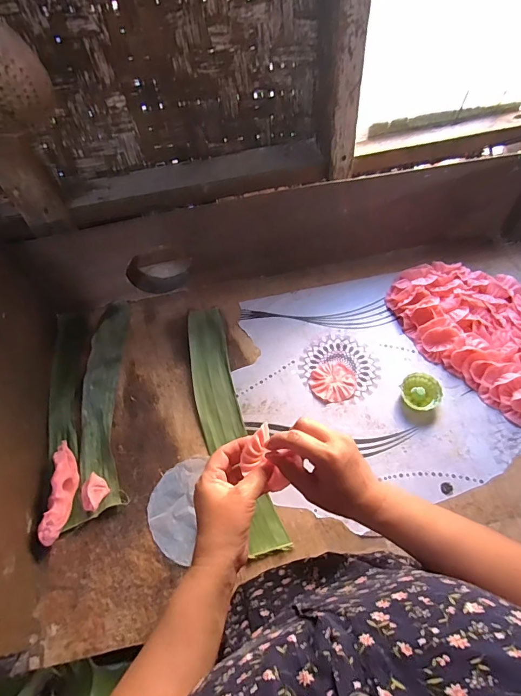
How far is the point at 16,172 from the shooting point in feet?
1.91

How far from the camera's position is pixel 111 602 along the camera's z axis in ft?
1.68

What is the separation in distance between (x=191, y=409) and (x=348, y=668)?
17.91 inches

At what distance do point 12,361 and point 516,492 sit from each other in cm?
74.7

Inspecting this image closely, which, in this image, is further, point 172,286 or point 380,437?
point 172,286

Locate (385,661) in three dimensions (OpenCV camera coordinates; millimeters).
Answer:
(73, 183, 230)

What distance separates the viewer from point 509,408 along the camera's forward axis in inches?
23.89

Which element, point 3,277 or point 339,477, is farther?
point 3,277

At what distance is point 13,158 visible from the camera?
1.847 feet

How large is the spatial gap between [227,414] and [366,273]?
0.39m

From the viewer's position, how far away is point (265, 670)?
0.795 feet

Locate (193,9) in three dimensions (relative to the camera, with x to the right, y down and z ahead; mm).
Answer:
(-97, -490, 572)

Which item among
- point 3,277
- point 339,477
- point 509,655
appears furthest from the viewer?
point 3,277

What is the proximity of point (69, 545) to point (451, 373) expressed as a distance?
0.64m

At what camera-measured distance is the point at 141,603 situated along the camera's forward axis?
1.673 ft

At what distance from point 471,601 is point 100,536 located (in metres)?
0.48

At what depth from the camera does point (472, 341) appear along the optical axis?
0.65 meters

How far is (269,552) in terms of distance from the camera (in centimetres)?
52.7

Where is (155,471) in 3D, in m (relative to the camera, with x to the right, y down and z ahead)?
(-0.160, 0.187, 0.600)

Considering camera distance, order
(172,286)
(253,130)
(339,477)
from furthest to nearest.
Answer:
(172,286) → (253,130) → (339,477)

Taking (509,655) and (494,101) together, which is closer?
(509,655)

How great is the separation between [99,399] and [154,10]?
1.929ft

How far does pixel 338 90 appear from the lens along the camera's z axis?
0.60 metres
